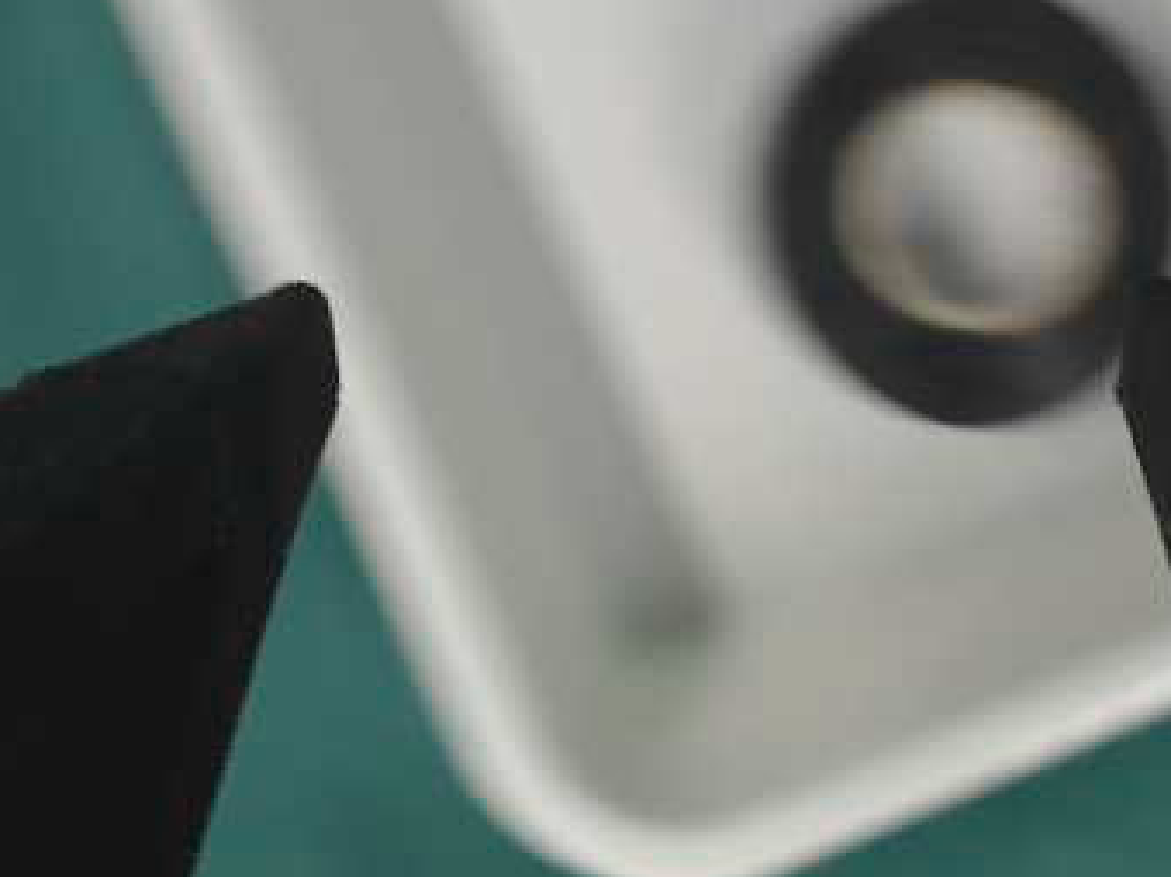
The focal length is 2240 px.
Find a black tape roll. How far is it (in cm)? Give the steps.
Location: (1013, 39)
Edges: (829, 345), (1117, 57)
Span in pixels = sqrt((1117 - 829)^2 + (345 - 57)^2) = 407 px
Actual span: about 6.0 cm
Distance from the camera = focal length * actual span / span in pixels = 2240 * 6.0 / 407 = 33.0 cm
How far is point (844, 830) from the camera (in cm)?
30.0
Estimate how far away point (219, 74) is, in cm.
30.3
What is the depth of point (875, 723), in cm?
31.2
